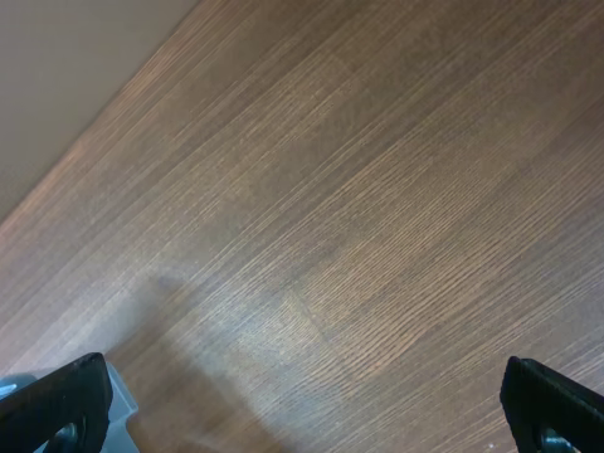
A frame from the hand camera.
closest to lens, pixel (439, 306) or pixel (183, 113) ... pixel (439, 306)
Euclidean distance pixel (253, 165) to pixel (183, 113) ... 99 millimeters
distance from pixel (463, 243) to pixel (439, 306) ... 55 millimeters
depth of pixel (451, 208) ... 332 millimeters
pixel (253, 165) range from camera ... 390 millimeters
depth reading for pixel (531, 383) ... 83 millimeters
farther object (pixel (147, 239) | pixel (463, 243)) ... pixel (147, 239)
